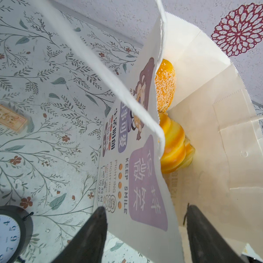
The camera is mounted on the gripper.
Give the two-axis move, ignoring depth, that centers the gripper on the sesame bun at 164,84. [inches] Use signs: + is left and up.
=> (-1.0, 2.0)
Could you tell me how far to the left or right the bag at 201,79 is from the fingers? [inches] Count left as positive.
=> -3.2
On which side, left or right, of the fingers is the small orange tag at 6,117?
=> left
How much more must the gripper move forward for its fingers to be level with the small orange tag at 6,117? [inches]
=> 8.0
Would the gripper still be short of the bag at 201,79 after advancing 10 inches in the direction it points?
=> No.
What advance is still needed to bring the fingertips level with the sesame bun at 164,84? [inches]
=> 5.8
